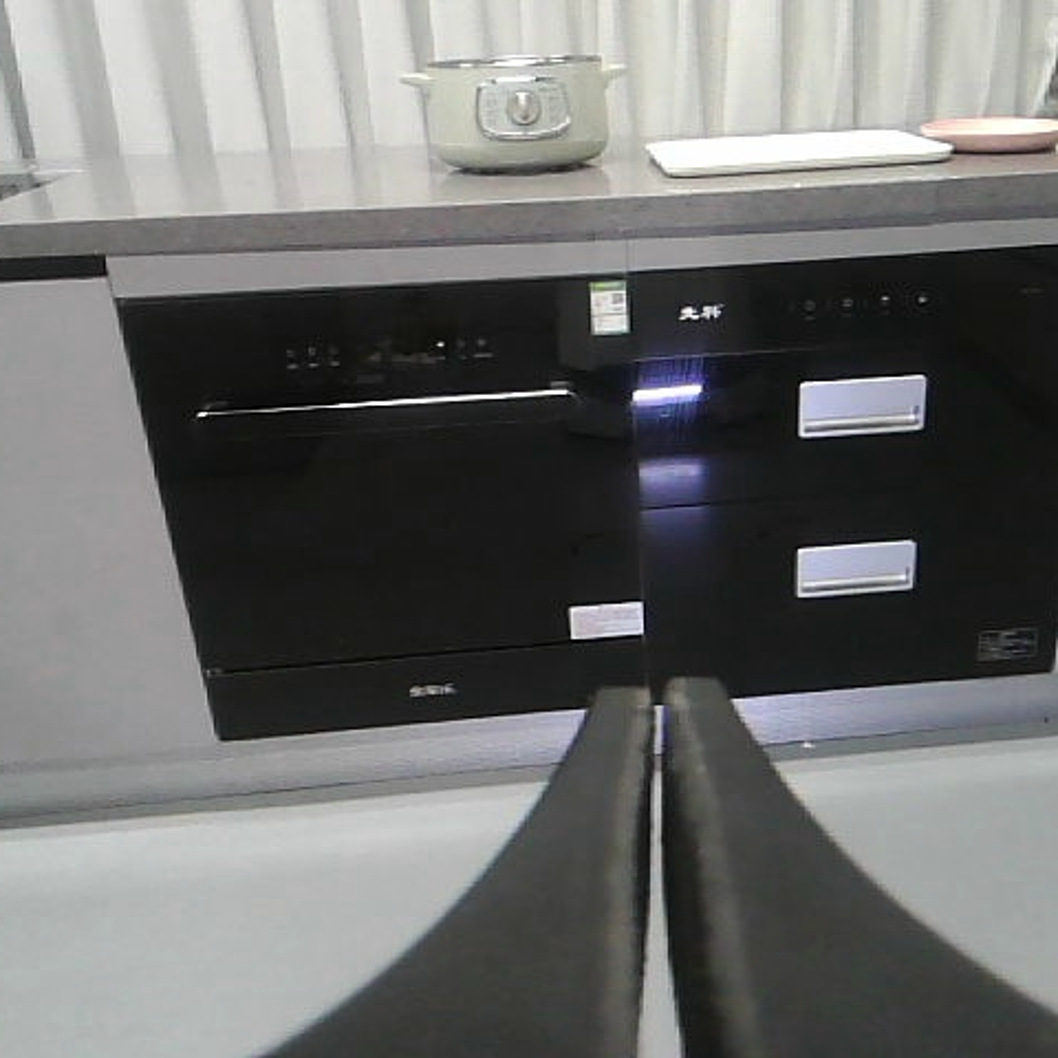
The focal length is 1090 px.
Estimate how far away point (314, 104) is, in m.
1.77
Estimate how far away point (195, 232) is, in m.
1.22
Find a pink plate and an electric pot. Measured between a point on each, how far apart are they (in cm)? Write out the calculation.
Pink plate: at (970, 133), depth ≈ 144.5 cm
Electric pot: at (510, 111), depth ≈ 137.1 cm
Offset in the image plane ≈ 59.7 cm
Depth offset = 144.5 − 137.1 = 7.4 cm
Total distance = √(offset in the image plane² + depth offset²) = √(59.7² + 7.4²) = 60.2 cm
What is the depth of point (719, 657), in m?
1.52
